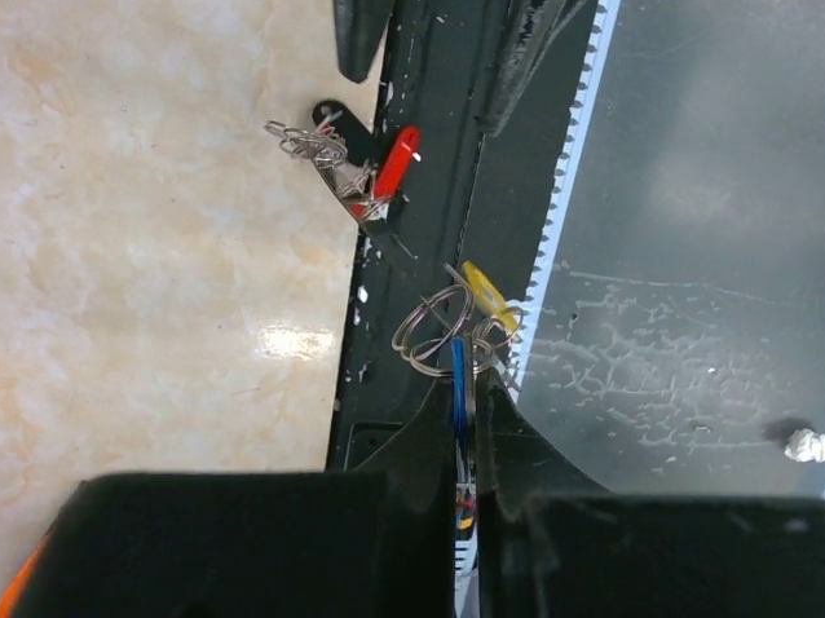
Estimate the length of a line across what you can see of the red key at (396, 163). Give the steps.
Actual span ≈ 4.9 cm
Endpoints: (379, 200), (415, 127)
Span in pixels = √((415 − 379)² + (200 − 127)²) = 81 px
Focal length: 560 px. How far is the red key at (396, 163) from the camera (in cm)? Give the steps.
Distance = focal length × actual span ÷ span in pixels = 560 × 4.9 ÷ 81 = 33.9 cm
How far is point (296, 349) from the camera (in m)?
0.373
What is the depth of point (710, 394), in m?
0.461
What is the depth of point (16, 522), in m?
0.374
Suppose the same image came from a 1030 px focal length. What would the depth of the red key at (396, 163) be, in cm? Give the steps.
Distance = focal length × actual span ÷ span in pixels = 1030 × 4.9 ÷ 81 = 62.3 cm
